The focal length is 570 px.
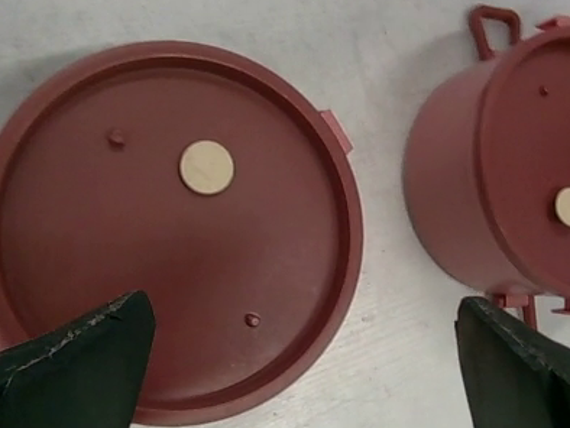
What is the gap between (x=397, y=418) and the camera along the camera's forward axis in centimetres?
31.8

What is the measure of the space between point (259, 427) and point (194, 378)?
0.286ft

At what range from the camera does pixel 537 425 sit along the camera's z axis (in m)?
0.089

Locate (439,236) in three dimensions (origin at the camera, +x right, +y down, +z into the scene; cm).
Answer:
(8.7, 1.3, 31.6)

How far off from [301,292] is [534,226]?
132 millimetres

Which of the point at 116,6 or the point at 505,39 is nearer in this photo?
the point at 116,6

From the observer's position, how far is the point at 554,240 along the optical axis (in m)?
0.288

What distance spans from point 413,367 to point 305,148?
0.517 feet

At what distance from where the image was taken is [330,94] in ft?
1.046

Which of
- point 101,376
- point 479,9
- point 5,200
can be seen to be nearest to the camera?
point 101,376

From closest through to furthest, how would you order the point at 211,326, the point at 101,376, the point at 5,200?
1. the point at 101,376
2. the point at 5,200
3. the point at 211,326

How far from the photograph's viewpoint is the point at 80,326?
12.0cm

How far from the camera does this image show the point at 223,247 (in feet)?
0.751

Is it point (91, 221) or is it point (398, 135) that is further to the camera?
point (398, 135)

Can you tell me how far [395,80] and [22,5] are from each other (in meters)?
0.196

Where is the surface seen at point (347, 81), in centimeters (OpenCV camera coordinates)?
(3.6, -7.4, 32.3)

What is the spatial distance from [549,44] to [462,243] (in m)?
0.114

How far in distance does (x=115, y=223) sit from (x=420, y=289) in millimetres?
188

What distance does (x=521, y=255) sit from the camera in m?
0.274

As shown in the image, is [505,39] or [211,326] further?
[505,39]

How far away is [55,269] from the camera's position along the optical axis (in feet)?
0.677

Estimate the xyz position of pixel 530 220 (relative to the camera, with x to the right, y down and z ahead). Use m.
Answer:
(0.126, 0.003, 0.283)

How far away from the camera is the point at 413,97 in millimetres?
337
